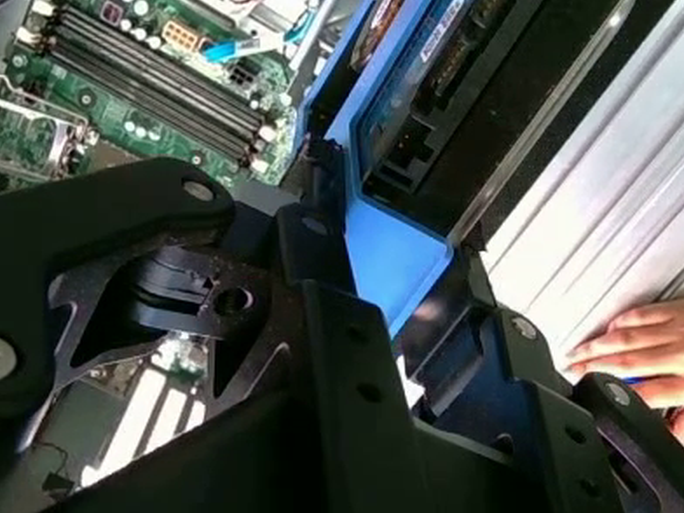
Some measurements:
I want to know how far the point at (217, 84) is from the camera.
41.1 cm

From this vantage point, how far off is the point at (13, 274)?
7.6 cm

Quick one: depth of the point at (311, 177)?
14.0 cm

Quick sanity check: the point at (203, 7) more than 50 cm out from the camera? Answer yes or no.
No

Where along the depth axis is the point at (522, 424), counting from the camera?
9.7 cm

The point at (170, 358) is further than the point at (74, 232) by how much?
42.2 cm

